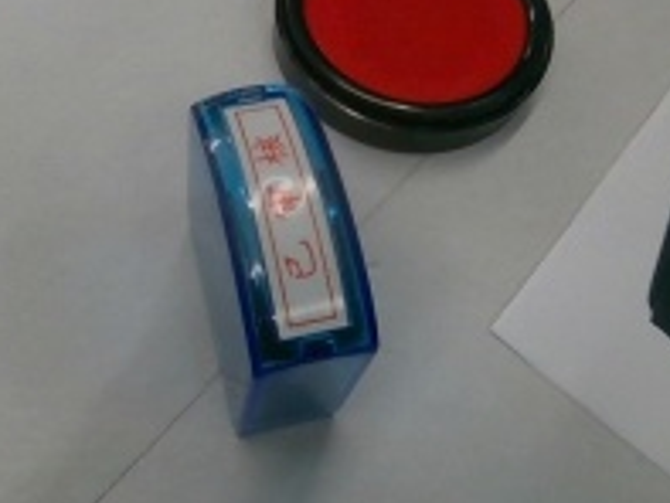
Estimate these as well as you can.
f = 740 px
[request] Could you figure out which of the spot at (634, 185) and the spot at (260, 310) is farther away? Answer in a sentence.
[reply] From the camera's viewpoint, the farther of the spot at (634, 185) and the spot at (260, 310) is the spot at (634, 185).
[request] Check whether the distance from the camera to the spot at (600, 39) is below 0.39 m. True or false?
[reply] True.
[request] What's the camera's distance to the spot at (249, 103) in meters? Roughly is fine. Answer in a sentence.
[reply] Relative to the camera, the spot at (249, 103) sits at a depth of 0.12 m.
